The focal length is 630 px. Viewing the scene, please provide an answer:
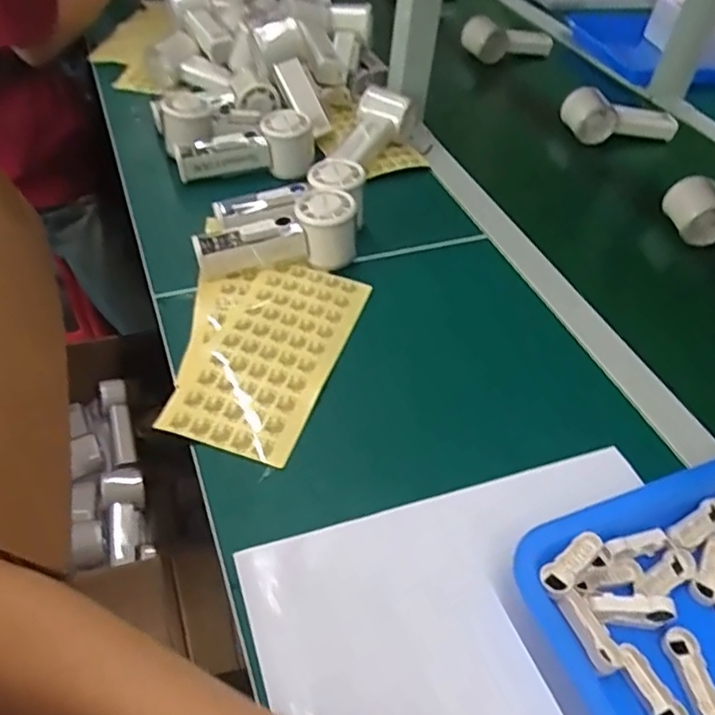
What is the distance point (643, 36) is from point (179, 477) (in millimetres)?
1186

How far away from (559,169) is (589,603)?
72.5 cm

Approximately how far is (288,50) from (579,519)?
0.65m

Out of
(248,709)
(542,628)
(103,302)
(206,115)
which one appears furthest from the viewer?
(103,302)

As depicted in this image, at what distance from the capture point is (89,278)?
44.44 inches

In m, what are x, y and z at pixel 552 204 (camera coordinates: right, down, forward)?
(0.298, -0.233, 0.962)

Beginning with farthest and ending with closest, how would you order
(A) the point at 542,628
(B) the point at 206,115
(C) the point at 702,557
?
(B) the point at 206,115
(C) the point at 702,557
(A) the point at 542,628

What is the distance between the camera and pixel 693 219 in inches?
27.08

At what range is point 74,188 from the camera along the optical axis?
1.08 meters

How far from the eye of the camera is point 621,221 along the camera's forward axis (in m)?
0.94

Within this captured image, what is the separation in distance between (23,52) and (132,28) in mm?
196

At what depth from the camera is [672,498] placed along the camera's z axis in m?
0.44

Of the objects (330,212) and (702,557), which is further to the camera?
(330,212)

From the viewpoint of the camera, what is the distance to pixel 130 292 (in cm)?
116.4

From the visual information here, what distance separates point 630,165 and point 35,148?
3.019ft

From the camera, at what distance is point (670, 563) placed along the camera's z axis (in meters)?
0.41

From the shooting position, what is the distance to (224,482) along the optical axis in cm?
44.4

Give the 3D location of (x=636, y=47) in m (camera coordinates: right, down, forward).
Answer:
(0.552, -0.614, 1.250)

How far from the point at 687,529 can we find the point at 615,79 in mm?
881

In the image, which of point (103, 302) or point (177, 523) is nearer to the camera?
point (177, 523)

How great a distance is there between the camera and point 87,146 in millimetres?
1014

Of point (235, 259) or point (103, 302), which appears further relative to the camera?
point (103, 302)

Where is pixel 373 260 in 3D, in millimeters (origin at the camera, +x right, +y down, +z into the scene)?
(17, -99, 646)
